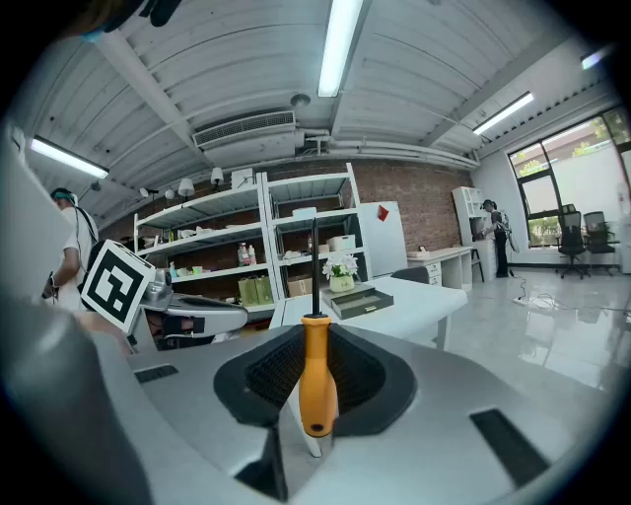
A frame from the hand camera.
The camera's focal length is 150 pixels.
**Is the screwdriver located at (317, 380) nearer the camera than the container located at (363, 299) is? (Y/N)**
Y.

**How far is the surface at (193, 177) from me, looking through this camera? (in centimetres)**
181.8

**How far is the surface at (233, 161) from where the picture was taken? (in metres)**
1.794

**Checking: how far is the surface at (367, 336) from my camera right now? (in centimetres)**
8.1

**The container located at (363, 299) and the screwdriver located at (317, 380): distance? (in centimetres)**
64.5

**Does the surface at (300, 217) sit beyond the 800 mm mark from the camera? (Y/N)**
Y.

